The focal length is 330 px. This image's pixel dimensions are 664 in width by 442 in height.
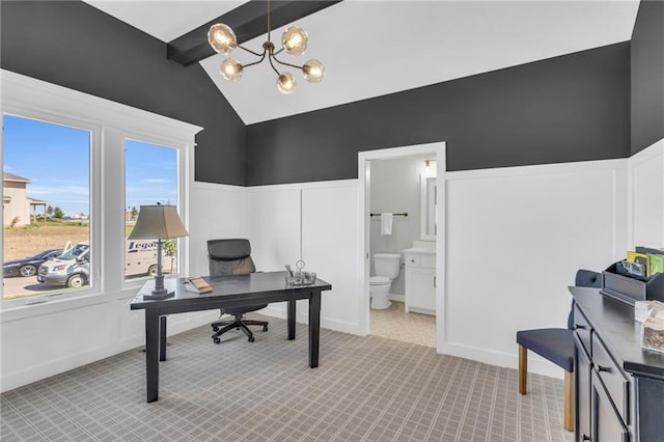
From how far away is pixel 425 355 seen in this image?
3.26 m

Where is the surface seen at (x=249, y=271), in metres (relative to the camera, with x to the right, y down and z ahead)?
(-1.00, 0.61, 3.94)

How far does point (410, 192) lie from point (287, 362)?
330cm

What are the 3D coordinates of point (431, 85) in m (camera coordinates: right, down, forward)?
(1.03, -1.40, 3.37)

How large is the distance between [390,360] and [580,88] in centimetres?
290

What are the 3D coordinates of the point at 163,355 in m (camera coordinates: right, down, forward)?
(-1.61, 1.28, 3.10)

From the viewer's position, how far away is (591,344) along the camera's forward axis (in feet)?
4.72

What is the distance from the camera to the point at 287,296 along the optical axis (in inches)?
112

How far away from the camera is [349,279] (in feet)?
13.0

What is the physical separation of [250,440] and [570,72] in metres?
3.68

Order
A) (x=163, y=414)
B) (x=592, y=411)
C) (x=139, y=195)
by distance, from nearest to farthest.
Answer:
(x=592, y=411) < (x=163, y=414) < (x=139, y=195)

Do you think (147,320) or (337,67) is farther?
(337,67)

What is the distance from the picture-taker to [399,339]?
145 inches

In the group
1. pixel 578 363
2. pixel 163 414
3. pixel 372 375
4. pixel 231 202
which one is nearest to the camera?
pixel 578 363

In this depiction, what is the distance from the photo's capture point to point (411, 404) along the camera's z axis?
2396 millimetres

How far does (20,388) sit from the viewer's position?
8.47ft

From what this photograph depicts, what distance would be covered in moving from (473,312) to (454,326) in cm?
24

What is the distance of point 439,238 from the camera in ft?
10.9

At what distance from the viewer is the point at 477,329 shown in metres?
3.14

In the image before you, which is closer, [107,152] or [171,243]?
[107,152]

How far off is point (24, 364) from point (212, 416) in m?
1.72

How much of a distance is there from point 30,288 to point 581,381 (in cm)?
395

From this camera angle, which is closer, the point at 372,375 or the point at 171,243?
the point at 372,375
